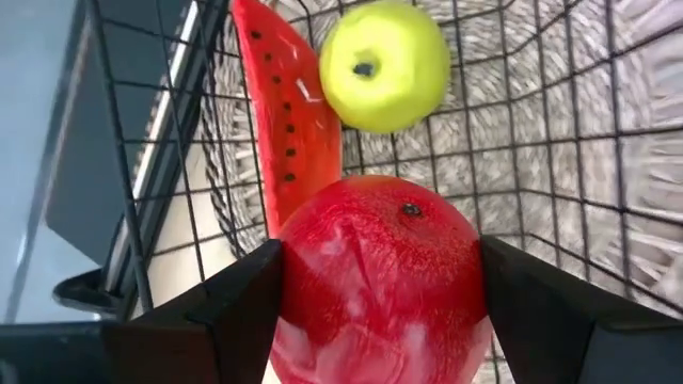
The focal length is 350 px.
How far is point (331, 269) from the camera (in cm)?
9.4
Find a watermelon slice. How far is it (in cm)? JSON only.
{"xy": [285, 117], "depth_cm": 20.7}
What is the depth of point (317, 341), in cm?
9.3
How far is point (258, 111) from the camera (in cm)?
19.7
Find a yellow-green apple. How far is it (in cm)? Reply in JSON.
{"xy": [385, 65], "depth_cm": 17.6}
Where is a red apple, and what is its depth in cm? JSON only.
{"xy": [376, 280], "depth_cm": 9.1}
